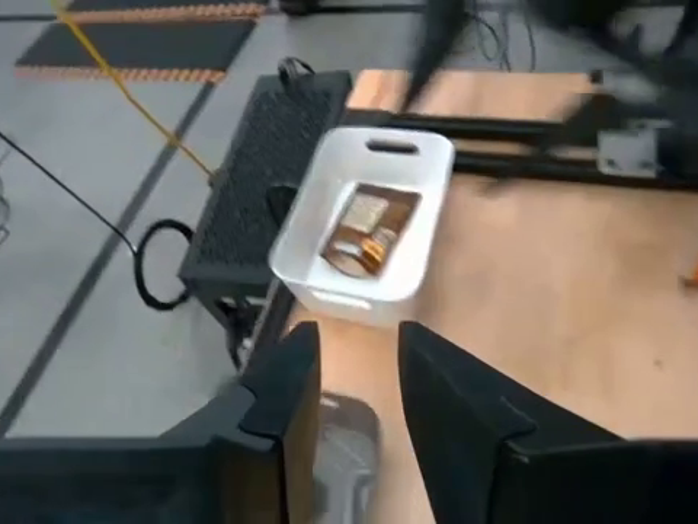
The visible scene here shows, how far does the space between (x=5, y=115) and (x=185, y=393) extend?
2.004 meters

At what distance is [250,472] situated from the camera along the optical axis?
0.041 m

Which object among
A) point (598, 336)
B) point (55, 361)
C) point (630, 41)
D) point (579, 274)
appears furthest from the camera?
point (55, 361)

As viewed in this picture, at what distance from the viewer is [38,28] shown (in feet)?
9.054

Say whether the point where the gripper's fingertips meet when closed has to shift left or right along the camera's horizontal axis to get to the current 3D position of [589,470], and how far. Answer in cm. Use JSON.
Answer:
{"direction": "right", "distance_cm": 1.9}

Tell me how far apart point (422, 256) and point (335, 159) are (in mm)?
164

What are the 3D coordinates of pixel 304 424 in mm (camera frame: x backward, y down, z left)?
(-71, 25, 7)

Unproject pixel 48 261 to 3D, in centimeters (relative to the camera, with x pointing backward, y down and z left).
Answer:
(-173.5, -0.3, 116.1)

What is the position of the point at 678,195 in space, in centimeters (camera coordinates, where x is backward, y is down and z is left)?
(-49.5, -6.7, -33.1)

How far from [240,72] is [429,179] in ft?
6.215

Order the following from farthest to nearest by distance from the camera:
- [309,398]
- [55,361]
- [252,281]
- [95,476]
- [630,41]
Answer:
[55,361] → [252,281] → [630,41] → [309,398] → [95,476]

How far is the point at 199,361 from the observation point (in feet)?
4.583

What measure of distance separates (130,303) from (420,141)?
1.374 metres

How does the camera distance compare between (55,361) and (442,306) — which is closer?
(442,306)

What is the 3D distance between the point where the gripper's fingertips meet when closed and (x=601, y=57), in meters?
0.205

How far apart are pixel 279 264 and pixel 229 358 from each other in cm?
103.7

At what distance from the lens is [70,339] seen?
5.002 feet

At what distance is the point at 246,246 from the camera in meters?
0.899

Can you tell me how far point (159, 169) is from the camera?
188.8 cm

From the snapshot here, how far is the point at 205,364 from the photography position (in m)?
1.391

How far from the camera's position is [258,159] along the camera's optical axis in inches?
40.29

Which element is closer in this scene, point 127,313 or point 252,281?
point 252,281

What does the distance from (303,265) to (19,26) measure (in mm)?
3426

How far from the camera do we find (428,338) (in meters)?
0.095

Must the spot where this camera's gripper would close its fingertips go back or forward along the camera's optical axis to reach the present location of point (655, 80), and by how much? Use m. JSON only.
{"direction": "forward", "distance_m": 0.104}

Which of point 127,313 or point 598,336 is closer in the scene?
point 598,336

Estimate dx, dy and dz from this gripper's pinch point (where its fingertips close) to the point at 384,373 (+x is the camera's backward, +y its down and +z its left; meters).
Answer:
(-0.335, 0.084, -0.030)
